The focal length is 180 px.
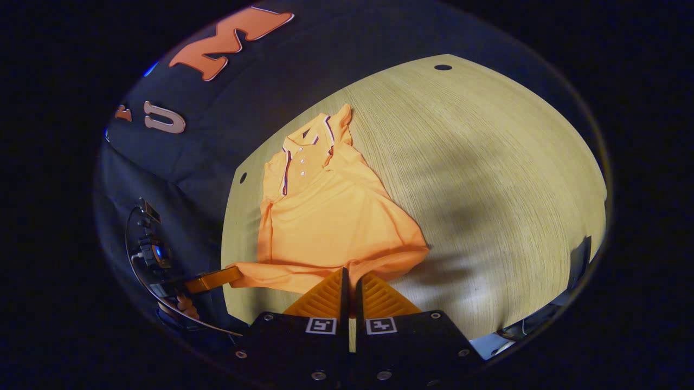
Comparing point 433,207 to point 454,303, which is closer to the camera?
point 454,303

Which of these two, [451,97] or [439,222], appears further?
[451,97]

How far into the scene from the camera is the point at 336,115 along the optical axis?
1.228 feet

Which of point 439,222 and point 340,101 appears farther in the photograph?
point 340,101

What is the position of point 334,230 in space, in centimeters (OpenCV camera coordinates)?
(-2.0, 5.4, 26.0)

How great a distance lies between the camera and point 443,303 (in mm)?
142

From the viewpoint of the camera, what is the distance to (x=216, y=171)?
74.2cm

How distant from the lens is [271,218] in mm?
356

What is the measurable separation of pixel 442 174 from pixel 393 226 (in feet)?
0.338

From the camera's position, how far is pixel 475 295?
0.408 feet

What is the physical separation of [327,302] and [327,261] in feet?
0.530

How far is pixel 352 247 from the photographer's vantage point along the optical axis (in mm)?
234

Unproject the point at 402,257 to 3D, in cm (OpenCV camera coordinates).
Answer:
(5.1, 6.2, 15.1)

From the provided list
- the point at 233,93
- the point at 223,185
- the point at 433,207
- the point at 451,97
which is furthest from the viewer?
the point at 223,185

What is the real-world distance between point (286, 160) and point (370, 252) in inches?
13.26

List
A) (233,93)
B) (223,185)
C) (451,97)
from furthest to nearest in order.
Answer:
(223,185), (233,93), (451,97)

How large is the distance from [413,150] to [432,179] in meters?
0.066

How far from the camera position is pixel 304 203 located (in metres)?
0.317

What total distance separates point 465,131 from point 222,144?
852mm

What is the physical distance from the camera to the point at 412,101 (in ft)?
0.955

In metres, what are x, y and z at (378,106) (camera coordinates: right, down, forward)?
(0.070, -0.238, 0.339)

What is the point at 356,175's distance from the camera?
27.4cm

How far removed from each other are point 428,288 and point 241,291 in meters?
0.446
